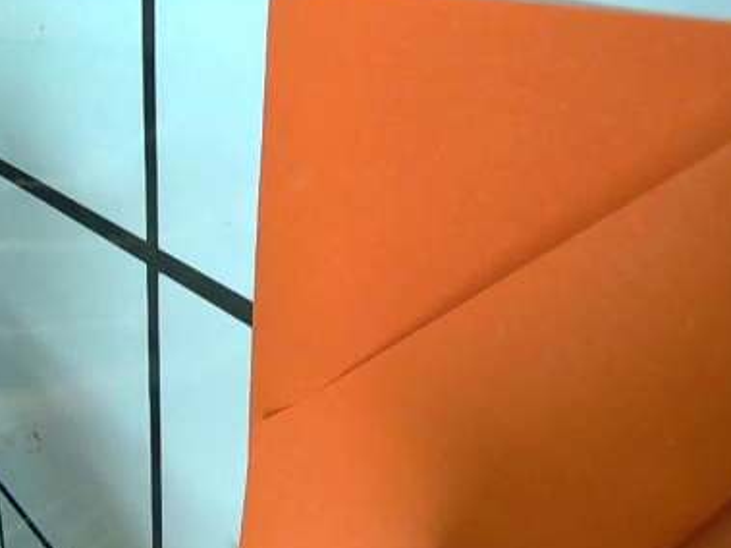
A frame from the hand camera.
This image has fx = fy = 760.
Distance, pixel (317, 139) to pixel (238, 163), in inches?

about 0.7 inches

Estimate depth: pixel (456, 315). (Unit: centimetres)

about 7.9 centimetres

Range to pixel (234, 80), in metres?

about 0.106 metres

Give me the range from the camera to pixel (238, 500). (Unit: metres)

about 0.124 metres

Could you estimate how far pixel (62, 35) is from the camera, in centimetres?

about 14.3 centimetres

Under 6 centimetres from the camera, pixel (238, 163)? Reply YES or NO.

NO

